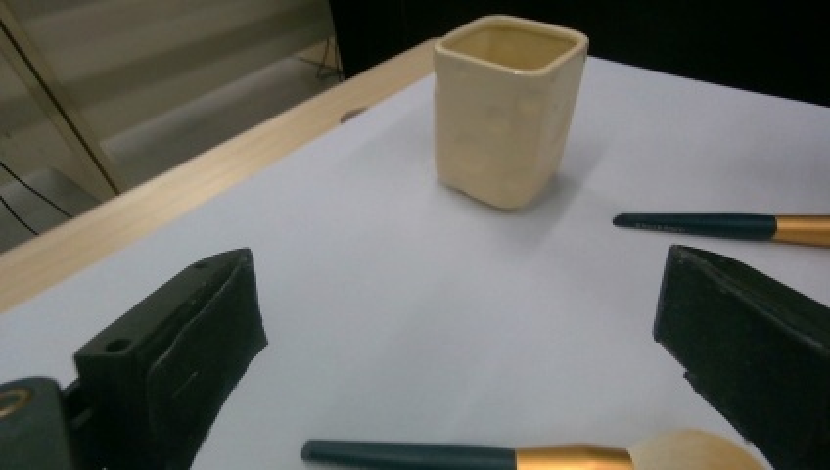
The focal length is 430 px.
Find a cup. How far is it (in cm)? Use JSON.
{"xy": [513, 141], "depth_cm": 27.0}
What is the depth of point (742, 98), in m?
0.42
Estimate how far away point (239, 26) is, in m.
1.41
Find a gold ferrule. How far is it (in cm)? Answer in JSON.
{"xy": [803, 230], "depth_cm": 27.5}
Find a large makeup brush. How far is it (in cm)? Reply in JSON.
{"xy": [688, 449], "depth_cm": 17.4}
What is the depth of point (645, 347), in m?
0.23
